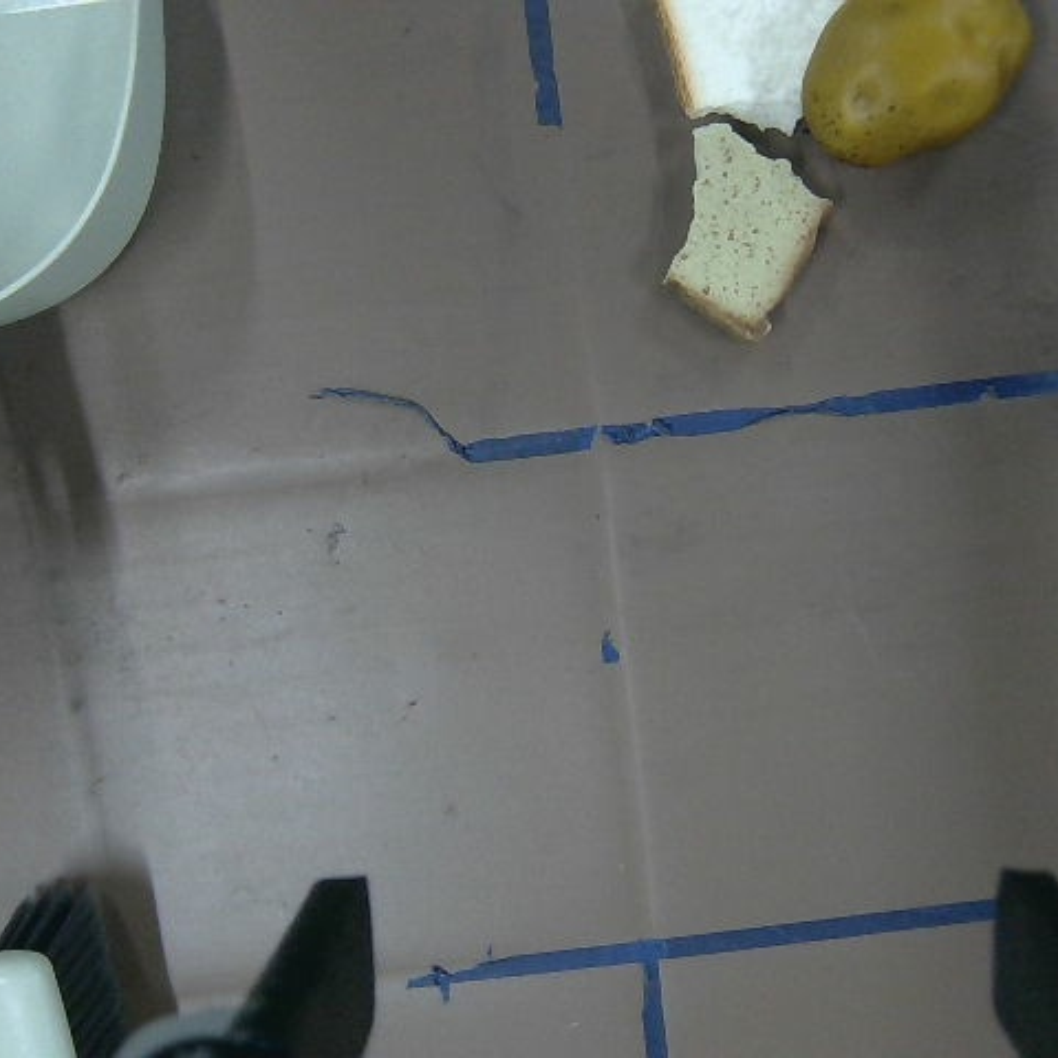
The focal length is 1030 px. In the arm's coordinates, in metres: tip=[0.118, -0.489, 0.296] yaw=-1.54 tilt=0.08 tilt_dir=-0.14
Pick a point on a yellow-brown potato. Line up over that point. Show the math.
Yellow-brown potato: at (915, 73)
Spot straight below the gripper: (625, 635)
Error right in the picture ~ 0.114 m
Error up in the picture ~ 0.220 m
Picture right, in the arm's axes = (cos(yaw), sin(yaw)) = (cos(-1.54), sin(-1.54)) = (0.031, -1.000)
Picture up, in the arm's axes = (-sin(yaw), cos(yaw)) = (1.000, 0.031)
Move = error right * picture right + error up * picture up = 0.114 * (0.031, -1.000) + 0.220 * (1.000, 0.031) = (0.224, -0.107) m
Goal = tip + move = (0.118, -0.489) + (0.224, -0.107) = (0.342, -0.596) m
Distance to move = sqrt(0.224**2 + (-0.107)**2) = 0.248 m
Lined up before moving (within 0.02 m)? 0.248 >= 0.02, so no
